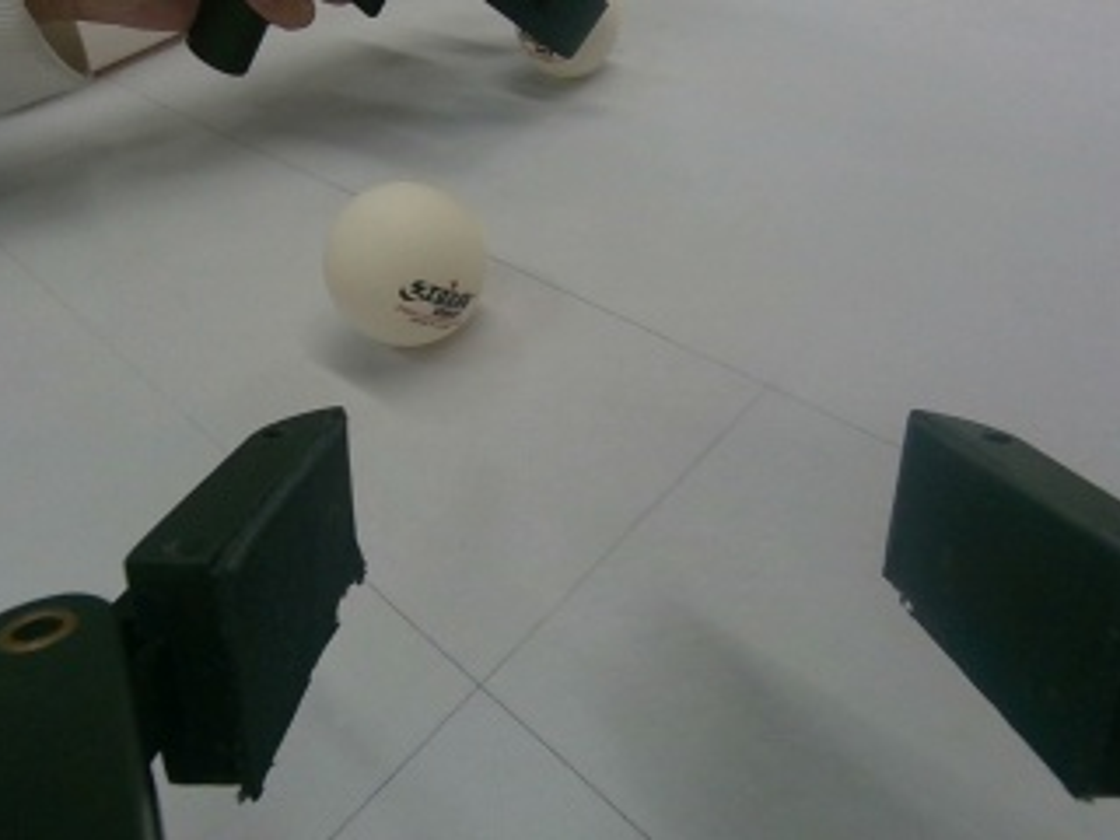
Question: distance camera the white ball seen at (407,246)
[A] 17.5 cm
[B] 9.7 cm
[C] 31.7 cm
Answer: [A]

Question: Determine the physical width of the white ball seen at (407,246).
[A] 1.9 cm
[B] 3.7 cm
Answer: [B]

